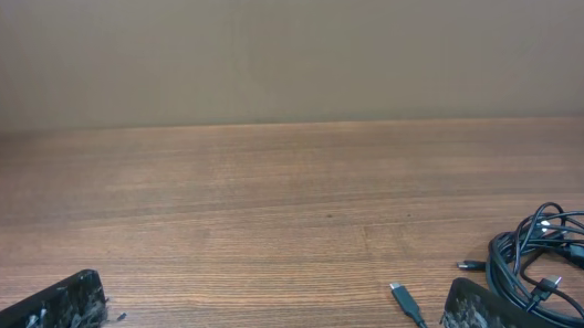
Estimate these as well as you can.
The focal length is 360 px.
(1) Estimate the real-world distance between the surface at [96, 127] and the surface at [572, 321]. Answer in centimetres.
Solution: About 69.0 cm
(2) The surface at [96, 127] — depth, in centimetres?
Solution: About 63.0 cm
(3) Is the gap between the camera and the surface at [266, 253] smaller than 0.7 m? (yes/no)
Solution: Yes
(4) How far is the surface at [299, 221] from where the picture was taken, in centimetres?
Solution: About 39.3 cm
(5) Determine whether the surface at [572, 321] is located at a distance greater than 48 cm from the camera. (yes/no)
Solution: No
